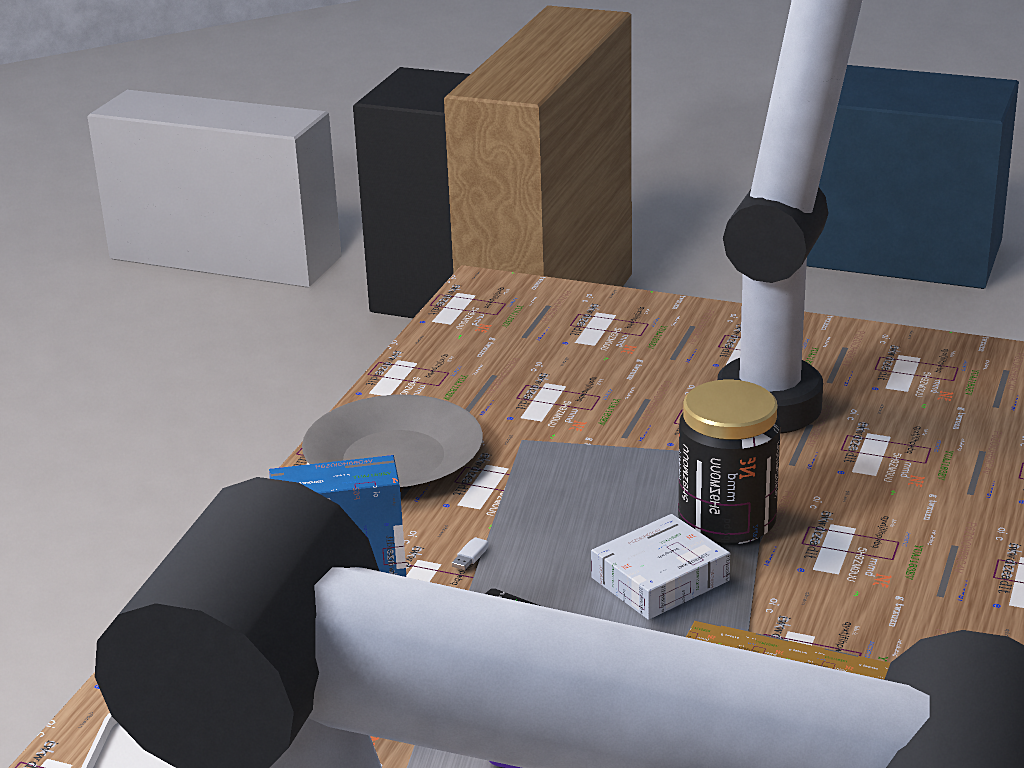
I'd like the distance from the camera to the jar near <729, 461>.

1.45m

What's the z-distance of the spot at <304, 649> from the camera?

0.74m

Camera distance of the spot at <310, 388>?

3.07m

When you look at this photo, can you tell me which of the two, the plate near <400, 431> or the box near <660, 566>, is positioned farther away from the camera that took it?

the plate

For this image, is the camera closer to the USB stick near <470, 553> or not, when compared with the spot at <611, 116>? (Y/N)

Y

